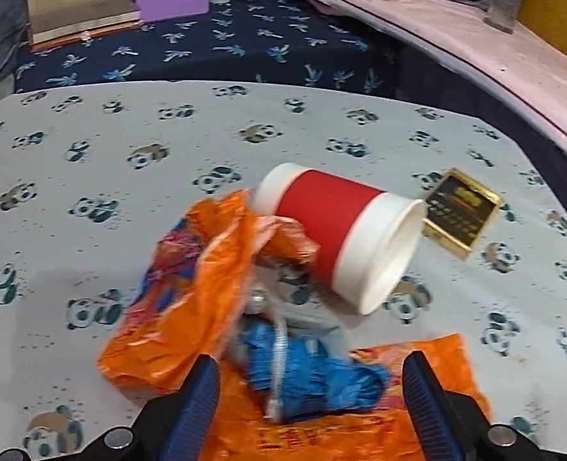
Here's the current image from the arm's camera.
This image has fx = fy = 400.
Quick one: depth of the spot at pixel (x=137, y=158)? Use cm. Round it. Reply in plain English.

The distance from the camera to the spot at pixel (x=137, y=158) is 31 centimeters.

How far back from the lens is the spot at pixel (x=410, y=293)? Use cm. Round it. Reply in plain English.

In camera coordinates, the spot at pixel (x=410, y=293) has a depth of 24 centimeters.

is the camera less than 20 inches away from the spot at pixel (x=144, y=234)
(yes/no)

Yes

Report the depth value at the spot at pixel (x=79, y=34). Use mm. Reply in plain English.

From where the picture was taken, the spot at pixel (x=79, y=34) is about 573 millimeters away.

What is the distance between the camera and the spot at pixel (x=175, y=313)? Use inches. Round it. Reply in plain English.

The depth of the spot at pixel (x=175, y=313) is 6 inches.

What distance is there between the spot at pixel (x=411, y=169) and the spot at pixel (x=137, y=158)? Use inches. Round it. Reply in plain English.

From the spot at pixel (x=411, y=169) to the spot at pixel (x=137, y=158) it is 9 inches.

